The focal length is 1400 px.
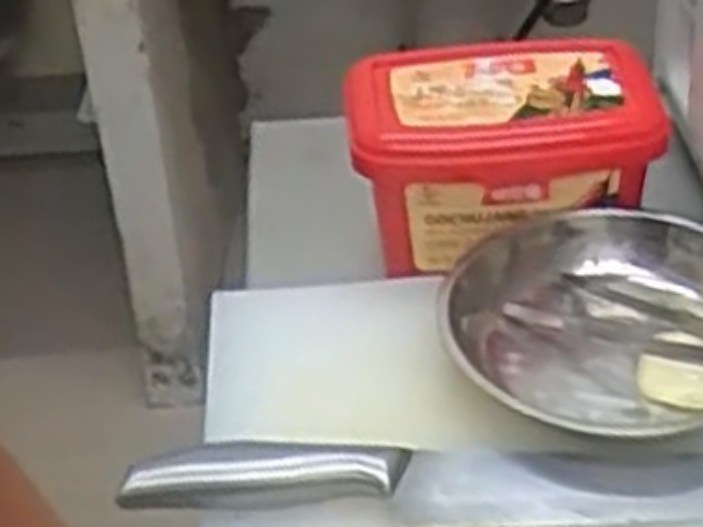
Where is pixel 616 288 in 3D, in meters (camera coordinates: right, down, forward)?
(0.130, 0.013, 0.682)

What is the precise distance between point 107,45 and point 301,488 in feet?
3.119

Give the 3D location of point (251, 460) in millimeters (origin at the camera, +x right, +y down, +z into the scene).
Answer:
(-41, 81, 601)

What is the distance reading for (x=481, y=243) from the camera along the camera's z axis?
711 millimetres

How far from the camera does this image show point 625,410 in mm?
635

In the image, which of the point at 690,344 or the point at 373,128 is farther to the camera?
the point at 373,128

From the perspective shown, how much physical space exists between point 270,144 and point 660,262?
0.284 meters

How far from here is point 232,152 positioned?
206.0cm

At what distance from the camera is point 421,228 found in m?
0.711

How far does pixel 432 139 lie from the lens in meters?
0.690

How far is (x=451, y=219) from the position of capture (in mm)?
704

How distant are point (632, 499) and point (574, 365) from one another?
0.286 ft

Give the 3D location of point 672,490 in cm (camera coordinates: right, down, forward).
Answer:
(13.5, 9.6, 58.9)

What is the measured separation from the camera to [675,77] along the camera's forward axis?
2.628 feet

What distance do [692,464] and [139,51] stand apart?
3.262ft

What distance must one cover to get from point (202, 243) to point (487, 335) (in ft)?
3.413

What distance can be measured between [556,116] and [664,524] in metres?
0.209

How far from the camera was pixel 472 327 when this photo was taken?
0.680 metres

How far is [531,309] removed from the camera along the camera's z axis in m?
0.676
